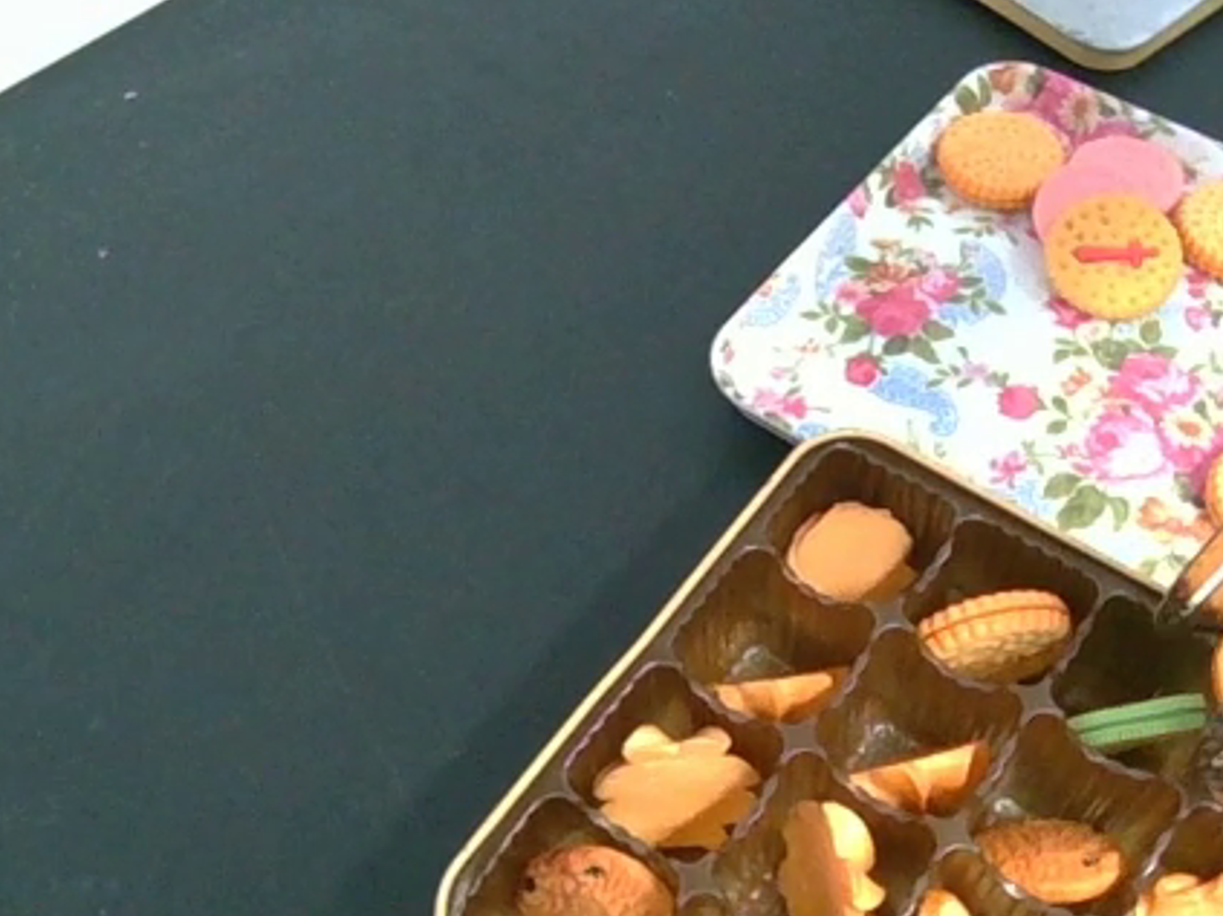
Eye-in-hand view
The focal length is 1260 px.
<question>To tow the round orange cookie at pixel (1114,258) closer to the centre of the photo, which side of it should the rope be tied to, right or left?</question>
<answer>left</answer>
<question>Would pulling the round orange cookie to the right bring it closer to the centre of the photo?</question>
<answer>no</answer>
